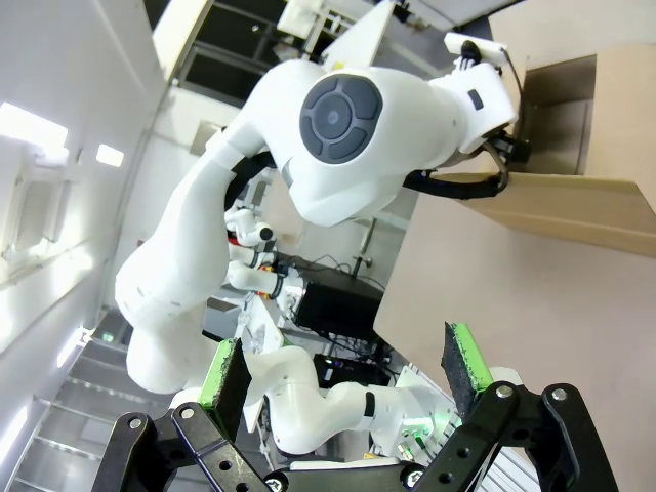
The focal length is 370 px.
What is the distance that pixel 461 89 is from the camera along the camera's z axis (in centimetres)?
31.3

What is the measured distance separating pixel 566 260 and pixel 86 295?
4813mm

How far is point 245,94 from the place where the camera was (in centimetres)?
521.5

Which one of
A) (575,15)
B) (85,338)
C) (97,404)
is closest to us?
(575,15)

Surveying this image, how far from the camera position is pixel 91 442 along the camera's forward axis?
291.3cm

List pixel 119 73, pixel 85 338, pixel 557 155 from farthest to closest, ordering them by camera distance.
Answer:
pixel 85 338, pixel 119 73, pixel 557 155

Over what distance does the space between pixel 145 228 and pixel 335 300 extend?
4213mm

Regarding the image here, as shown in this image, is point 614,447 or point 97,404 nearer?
point 614,447

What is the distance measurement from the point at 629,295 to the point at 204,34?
6119 mm

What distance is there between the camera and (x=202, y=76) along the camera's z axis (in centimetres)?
496.9

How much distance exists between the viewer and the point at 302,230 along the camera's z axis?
175.9cm

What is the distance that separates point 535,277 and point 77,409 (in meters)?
4.262

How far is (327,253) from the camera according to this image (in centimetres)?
342.4

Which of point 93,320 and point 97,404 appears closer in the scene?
point 97,404

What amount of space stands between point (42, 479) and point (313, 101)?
3.930m

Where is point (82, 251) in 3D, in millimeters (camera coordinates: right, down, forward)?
(-2670, -55, 3458)

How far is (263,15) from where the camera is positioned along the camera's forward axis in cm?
507.2

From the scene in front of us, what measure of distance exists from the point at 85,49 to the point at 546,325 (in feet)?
9.750

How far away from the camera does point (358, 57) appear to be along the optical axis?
5.716ft

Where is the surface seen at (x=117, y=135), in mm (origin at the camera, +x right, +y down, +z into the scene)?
(-2303, -1319, 3488)

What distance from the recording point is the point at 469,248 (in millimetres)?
699

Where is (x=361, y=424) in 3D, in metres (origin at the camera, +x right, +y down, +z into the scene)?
(0.071, 0.364, 0.752)

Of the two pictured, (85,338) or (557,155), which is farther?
(85,338)
